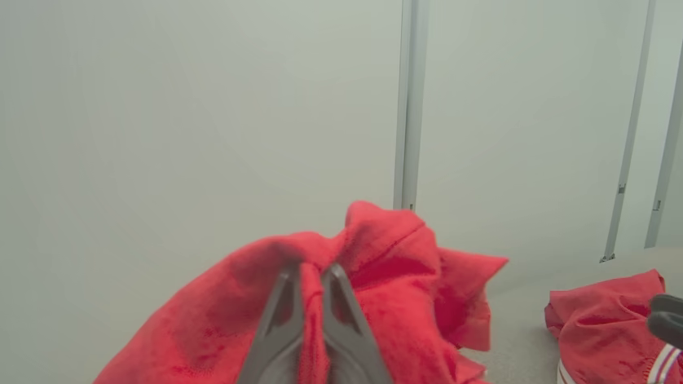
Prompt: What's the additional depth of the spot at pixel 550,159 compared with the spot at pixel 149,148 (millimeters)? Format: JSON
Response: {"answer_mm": 577}

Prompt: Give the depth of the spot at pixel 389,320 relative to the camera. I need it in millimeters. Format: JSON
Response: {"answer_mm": 84}

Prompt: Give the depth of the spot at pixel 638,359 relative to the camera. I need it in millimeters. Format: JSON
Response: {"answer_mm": 426}

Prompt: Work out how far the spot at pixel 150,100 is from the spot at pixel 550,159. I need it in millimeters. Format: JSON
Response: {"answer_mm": 1073}

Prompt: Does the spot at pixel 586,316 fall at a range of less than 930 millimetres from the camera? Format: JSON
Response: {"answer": true}

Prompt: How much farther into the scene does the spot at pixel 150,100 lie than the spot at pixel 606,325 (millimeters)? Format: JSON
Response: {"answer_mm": 162}

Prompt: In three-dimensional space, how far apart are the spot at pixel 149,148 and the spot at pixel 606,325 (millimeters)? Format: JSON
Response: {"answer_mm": 672}

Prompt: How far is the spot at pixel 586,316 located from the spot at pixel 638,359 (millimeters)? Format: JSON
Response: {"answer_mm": 68}

